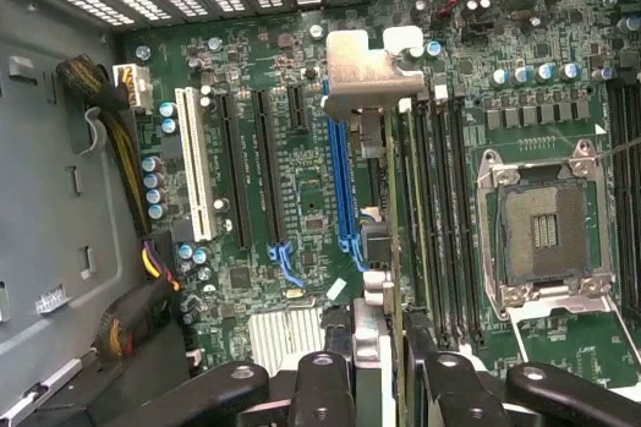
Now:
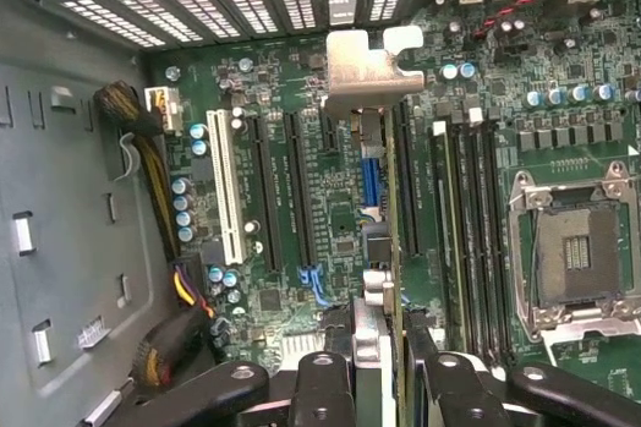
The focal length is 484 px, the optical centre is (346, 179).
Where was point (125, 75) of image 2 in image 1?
[93, 52]
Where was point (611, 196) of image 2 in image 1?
[578, 174]
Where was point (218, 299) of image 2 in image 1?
[189, 276]
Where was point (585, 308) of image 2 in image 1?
[553, 286]
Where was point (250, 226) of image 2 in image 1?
[219, 204]
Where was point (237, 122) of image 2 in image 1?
[206, 100]
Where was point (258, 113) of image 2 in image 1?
[228, 91]
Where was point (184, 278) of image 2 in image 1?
[151, 253]
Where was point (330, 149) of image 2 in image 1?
[298, 127]
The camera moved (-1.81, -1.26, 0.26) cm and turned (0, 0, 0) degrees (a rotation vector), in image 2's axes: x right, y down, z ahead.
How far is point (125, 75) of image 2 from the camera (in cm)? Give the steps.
Match in image 1: (93, 52)
Lens distortion: small
Without the rotation = (93, 52) rotated by (0, 0, 0) degrees = (93, 52)
Disparity in x = 93 - 125 = -32 px
Pixels from centre = 93 - 346 = -253 px
Depth = (focal length · move right - pixels from centre · move ahead) / disparity = (484 · (-1.81) - (-253) · 0.26) / (-32) = (-876.04 - (-65.78)) / (-32) = -810.26 / (-32) = 25.3 cm
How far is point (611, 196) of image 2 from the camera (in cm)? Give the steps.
Match in image 1: (578, 174)
Lens distortion: small
Without the rotation = (578, 174) rotated by (0, 0, 0) degrees = (578, 174)
Disparity in x = 578 - 611 = -33 px
Pixels from centre = 578 - 346 = 232 px
Depth = (focal length · move right - pixels from centre · move ahead) / disparity = (484 · (-1.81) - 232 · 0.26) / (-33) = (-876.04 - 60.32) / (-33) = -936.36 / (-33) = 28.4 cm
